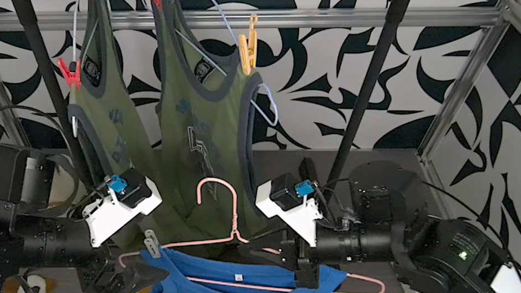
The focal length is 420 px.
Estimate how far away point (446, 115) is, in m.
1.15
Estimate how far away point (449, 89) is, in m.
1.11
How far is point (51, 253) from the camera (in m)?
0.44
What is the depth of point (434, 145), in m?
1.22
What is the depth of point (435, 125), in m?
1.19
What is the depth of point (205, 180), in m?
0.49
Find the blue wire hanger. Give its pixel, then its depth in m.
(264, 100), 1.162 m
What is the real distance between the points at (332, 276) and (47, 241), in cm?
36.6
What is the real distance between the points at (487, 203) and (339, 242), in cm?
73.3
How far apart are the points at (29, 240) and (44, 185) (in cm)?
5.8
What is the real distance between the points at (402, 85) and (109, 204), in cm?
95.4
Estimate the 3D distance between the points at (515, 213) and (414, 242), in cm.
64.4
